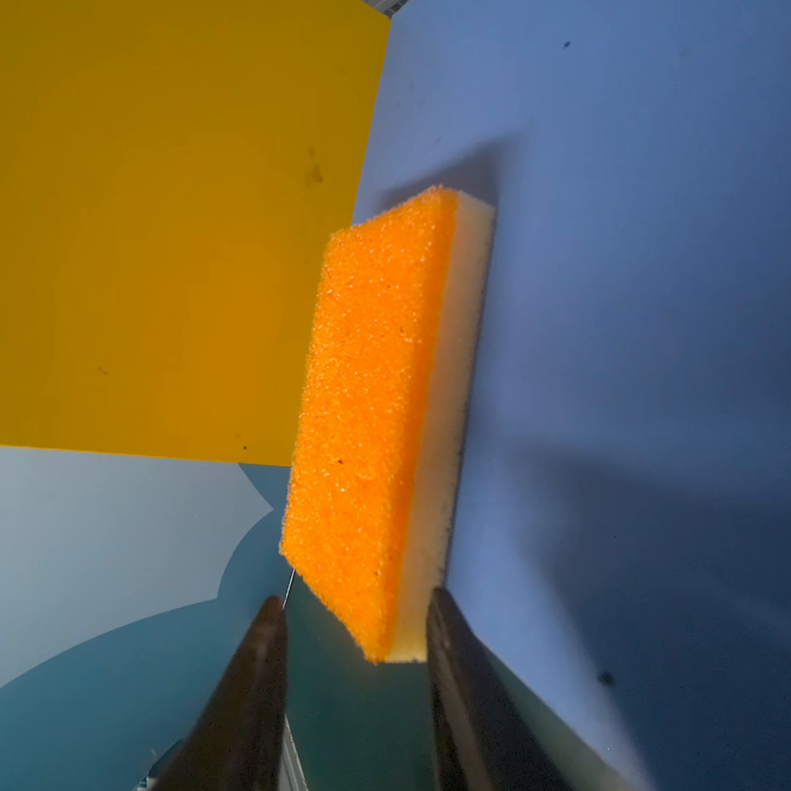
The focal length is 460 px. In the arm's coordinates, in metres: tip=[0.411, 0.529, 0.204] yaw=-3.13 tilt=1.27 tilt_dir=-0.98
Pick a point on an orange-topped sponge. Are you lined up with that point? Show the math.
Orange-topped sponge: pixel (376, 457)
Spot straight below the gripper: (484, 609)
Gap right in the image ≈ -0.014 m
Gap up in the image ≈ 0.035 m
Image right, in the arm's axes = (cos(yaw), sin(yaw)) = (cos(-3.13), sin(-3.13)) = (-1.000, -0.012)
Image up, in the arm's axes = (-sin(yaw), cos(yaw)) = (0.012, -1.000)
Move = gap right * image right + gap up * image up = -0.014 * (-1.000, -0.012) + 0.035 * (0.012, -1.000) = (0.014, -0.035) m
Target = tip + move = (0.411, 0.529) + (0.014, -0.035) = (0.425, 0.494) m
Distance to move = sqrt(0.014^2 + (-0.035)^2) = 0.038 m
Lined up (within 0.02 m)? 0.038 >= 0.02, so no
